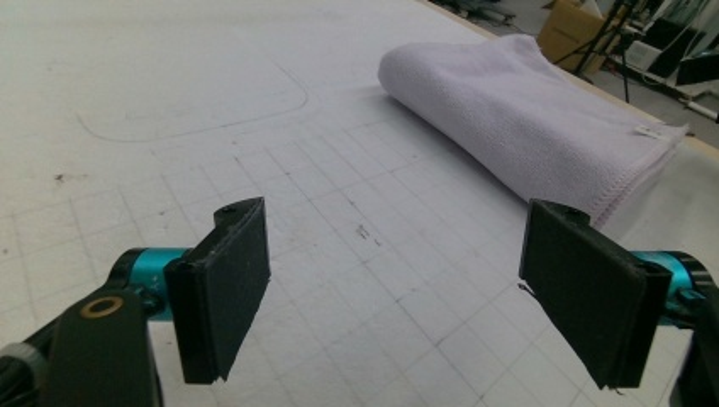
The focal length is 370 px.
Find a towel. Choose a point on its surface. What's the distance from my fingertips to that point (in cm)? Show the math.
Where the fingertips would meet: at (391, 227), depth ≈ 11.4 cm
Towel: at (555, 139), depth ≈ 21.9 cm
Ahead = object depth − fingertip depth = 21.9 − 11.4 = 10.5 cm
Right of the fingertips ≈ 10.7 cm
Down from the fingertips ≈ -4.5 cm
Total distance = √(ahead² + right² + down²) = √(10.5² + 10.7² + (-4.5)²) = 15.7 cm
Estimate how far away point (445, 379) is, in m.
0.143
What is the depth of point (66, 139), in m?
0.192
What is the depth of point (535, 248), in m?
0.098
